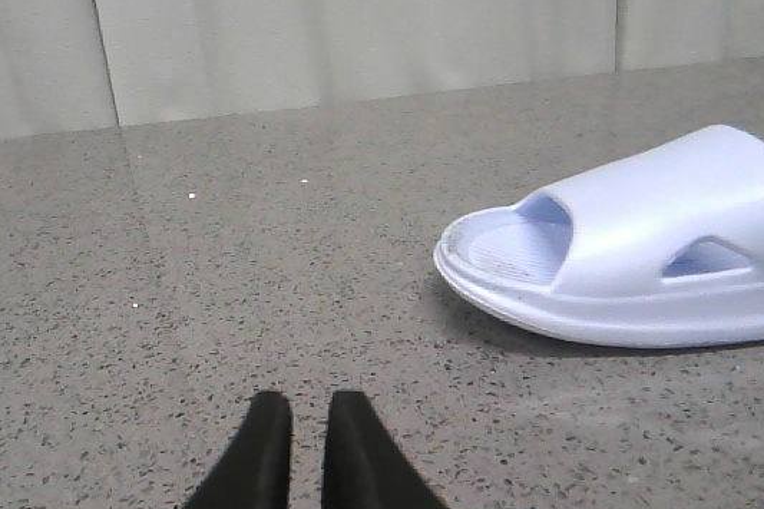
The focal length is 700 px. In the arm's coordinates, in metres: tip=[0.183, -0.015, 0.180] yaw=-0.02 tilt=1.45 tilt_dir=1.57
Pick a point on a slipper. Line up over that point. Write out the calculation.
Slipper: pixel (624, 263)
Where the gripper would land: below the image
Offset right in the image ≈ 0.105 m
Offset up in the image ≈ 0.125 m
Image right, in the arm's axes = (cos(yaw), sin(yaw)) = (cos(-0.02), sin(-0.02)) = (1.000, -0.020)
Image up, in the arm's axes = (-sin(yaw), cos(yaw)) = (0.020, 1.000)
Move = offset right · image right + offset up · image up = 0.105 · (1.000, -0.020) + 0.125 · (0.020, 1.000) = (0.107, 0.123) m
Target = tip + move = (0.183, -0.015) + (0.107, 0.123) = (0.290, 0.108) m
Distance to move = √(0.107² + 0.123²) = 0.163 m
Already lined up (within 0.02 m)? 0.163 ≥ 0.02, so no
